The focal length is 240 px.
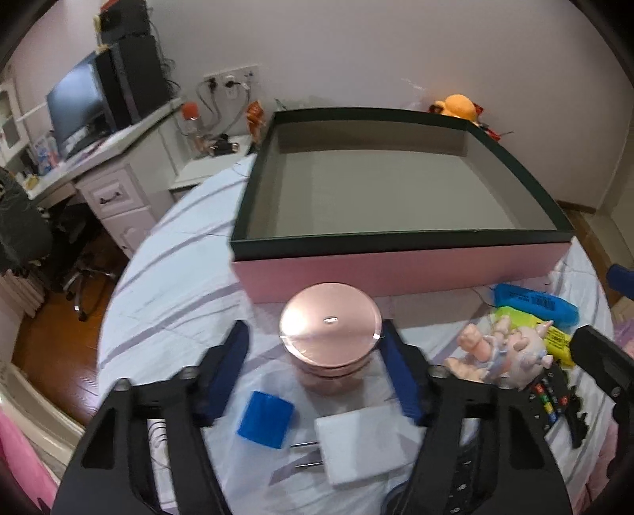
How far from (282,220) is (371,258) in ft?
0.347

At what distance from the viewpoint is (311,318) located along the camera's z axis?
0.348ft

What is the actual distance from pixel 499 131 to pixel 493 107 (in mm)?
165

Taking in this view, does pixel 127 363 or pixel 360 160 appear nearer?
pixel 127 363

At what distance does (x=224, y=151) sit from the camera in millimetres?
907

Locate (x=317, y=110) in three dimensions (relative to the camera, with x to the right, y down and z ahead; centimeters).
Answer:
(0.8, -18.8, 26.6)

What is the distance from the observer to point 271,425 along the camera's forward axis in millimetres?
98

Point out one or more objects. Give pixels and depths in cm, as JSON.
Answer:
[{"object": "pink box", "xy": [396, 265], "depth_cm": 13.6}, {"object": "blue cap", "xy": [265, 424], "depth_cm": 9.7}, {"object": "white charger", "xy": [365, 443], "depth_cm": 9.0}, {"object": "pink jar", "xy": [329, 337], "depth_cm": 10.0}]

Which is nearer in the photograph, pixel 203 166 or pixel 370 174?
pixel 370 174

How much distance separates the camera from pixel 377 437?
0.300 feet

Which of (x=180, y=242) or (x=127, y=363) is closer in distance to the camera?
(x=127, y=363)

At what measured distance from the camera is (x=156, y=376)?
0.128 meters

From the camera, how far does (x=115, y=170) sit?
0.554 meters

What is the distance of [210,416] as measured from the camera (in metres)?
0.063

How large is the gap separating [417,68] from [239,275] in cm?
117.4

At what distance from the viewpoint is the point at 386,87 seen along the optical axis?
33.28 inches

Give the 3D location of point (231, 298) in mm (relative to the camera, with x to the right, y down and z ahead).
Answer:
(-58, 27, 168)

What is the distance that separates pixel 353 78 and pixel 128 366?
1.151m
